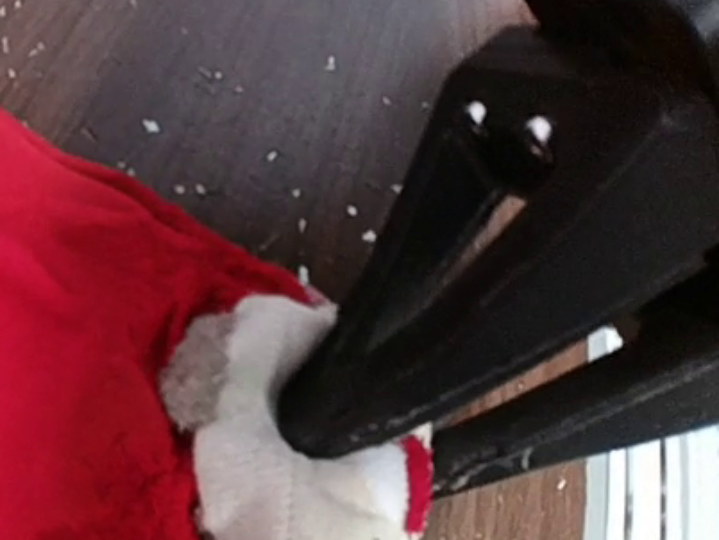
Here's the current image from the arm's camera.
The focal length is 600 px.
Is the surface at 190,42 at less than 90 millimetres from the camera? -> Nope
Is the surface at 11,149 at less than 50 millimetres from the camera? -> Nope
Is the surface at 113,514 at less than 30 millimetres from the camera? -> Nope
